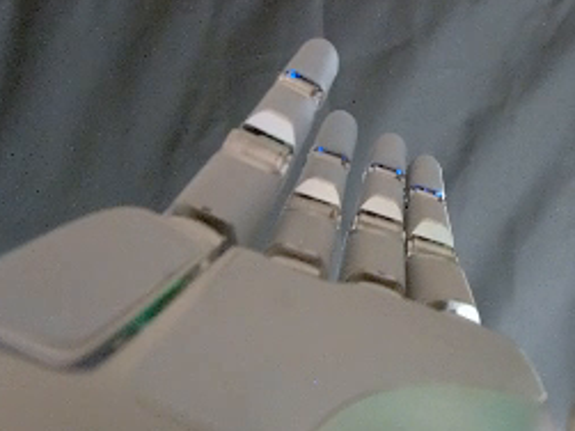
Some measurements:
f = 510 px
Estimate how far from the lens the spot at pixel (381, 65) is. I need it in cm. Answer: 53 cm
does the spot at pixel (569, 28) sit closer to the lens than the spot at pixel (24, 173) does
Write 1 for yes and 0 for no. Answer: 1
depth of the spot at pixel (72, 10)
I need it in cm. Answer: 57 cm
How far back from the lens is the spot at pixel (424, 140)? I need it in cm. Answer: 55 cm
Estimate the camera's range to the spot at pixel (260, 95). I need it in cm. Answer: 56 cm
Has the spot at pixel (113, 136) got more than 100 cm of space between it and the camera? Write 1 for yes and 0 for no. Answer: 0
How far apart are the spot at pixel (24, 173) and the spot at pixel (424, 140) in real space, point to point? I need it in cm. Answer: 42 cm
